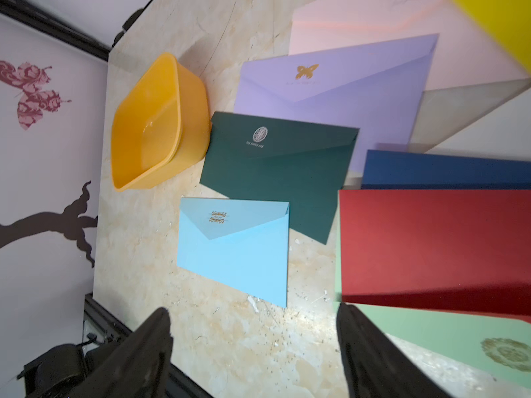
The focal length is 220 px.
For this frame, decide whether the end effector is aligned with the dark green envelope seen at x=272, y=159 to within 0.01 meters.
No
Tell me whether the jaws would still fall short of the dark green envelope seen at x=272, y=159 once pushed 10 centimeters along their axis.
Yes
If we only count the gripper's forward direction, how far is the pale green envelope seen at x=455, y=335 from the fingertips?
3.6 centimeters
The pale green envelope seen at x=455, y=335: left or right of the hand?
Right
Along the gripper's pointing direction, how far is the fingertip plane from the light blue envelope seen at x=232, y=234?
19.1 centimeters
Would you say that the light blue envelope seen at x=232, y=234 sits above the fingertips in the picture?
Yes
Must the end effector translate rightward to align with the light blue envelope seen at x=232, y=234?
No
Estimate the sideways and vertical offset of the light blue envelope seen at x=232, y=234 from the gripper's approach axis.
3.3 centimeters left, 10.1 centimeters down
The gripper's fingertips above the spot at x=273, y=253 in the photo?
No
